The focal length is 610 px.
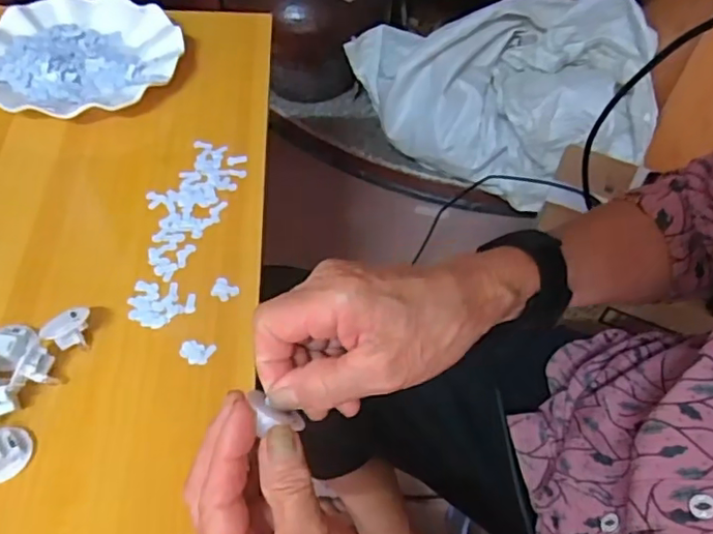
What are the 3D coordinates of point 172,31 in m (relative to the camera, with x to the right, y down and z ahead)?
(-0.179, -0.229, 0.611)

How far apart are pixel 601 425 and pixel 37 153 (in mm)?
505

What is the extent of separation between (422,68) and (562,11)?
251mm

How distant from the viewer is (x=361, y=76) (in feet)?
3.857

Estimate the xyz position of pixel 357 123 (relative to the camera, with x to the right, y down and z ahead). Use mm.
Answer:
(3, -296, 1271)

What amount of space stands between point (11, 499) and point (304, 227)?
120.3cm

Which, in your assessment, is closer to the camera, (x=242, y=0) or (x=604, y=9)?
(x=604, y=9)

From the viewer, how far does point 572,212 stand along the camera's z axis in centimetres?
81.2

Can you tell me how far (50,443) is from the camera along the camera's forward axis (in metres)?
0.380

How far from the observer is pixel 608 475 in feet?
1.270

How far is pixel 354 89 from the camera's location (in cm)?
128.1

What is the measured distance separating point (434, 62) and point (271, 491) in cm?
89.4

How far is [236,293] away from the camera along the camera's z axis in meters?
0.450

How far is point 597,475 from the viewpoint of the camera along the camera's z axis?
0.389 meters

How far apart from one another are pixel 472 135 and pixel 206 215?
0.656 meters

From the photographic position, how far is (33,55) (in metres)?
0.588

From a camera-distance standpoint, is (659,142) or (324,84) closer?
(659,142)

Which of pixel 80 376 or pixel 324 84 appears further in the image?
pixel 324 84

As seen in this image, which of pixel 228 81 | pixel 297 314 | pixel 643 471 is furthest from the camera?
pixel 228 81

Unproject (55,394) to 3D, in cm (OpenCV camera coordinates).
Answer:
(-19.1, 8.2, 39.8)

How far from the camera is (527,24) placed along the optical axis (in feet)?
3.447

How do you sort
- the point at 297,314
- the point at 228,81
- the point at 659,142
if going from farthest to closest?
the point at 659,142, the point at 228,81, the point at 297,314

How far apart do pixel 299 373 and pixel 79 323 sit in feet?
0.617
